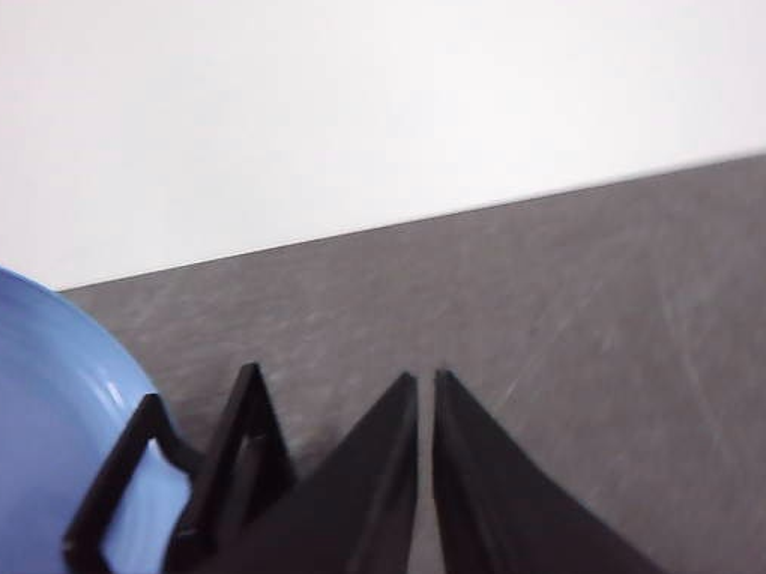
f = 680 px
To center the blue plate near (12, 432) on the tool axis, the gripper moves 19 cm left and 13 cm down.
The along-axis distance from the fingertips to the blue plate near (12, 432) works out to 16 cm.
